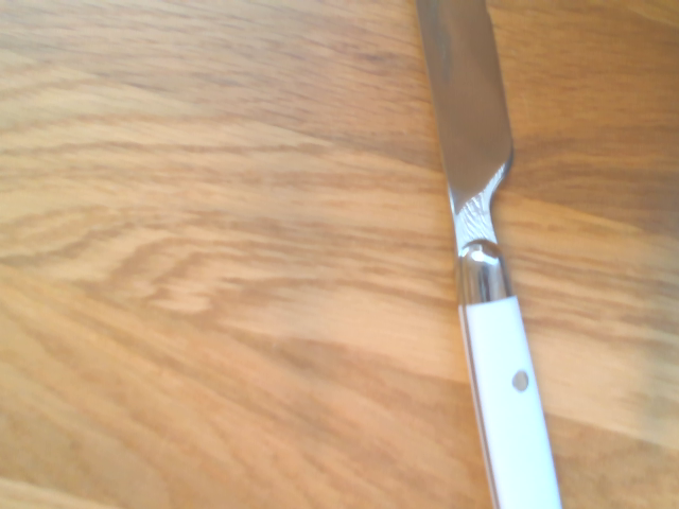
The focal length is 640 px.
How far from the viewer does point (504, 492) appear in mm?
157

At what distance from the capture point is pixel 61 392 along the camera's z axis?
0.17m

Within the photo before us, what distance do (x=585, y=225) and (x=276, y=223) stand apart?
7.8cm

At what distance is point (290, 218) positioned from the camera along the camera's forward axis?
16.6 centimetres

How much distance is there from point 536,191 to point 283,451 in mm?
92

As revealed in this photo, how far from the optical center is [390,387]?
166 mm

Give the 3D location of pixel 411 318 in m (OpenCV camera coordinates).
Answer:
(0.018, 0.018, 0.165)

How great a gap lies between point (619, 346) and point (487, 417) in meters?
0.04

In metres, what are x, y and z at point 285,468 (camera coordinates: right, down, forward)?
(-0.014, 0.057, 0.167)

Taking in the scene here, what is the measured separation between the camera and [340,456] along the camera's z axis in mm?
166

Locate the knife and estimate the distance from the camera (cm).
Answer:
(490, 318), 15.8 cm

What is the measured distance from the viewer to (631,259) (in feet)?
0.53

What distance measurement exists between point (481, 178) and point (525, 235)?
0.72 inches

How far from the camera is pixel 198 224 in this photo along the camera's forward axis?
16.6 cm

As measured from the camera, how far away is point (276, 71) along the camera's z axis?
166 millimetres
